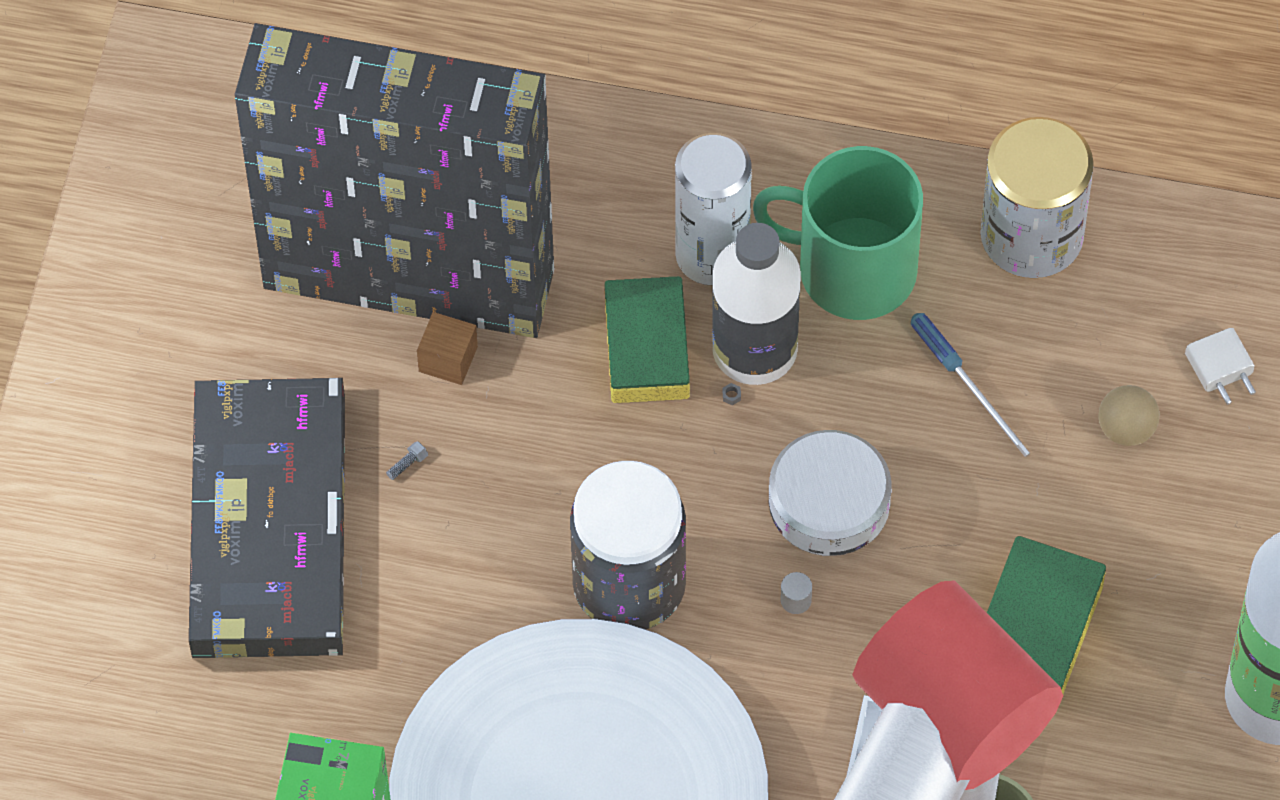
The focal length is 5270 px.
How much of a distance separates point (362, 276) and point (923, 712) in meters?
0.85

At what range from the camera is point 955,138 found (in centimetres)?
469.8

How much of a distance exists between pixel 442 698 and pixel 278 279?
1.145ft

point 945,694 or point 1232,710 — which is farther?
point 1232,710

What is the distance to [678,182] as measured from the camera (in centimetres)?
366.4

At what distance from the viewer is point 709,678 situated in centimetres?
360.3

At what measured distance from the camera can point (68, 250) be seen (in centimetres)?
378.6

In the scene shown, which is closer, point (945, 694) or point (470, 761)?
point (945, 694)

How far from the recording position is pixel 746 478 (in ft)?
12.13

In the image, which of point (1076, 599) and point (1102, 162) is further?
point (1102, 162)

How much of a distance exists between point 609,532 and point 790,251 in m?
0.26

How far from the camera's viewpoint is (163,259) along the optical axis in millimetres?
3782

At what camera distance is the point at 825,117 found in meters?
4.71

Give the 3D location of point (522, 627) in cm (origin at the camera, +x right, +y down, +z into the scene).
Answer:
(-8.1, 15.6, 362.1)

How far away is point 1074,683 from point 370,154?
605 millimetres

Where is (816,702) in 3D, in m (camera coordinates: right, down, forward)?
(0.121, 0.208, 3.619)

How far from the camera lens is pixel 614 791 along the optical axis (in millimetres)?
3585
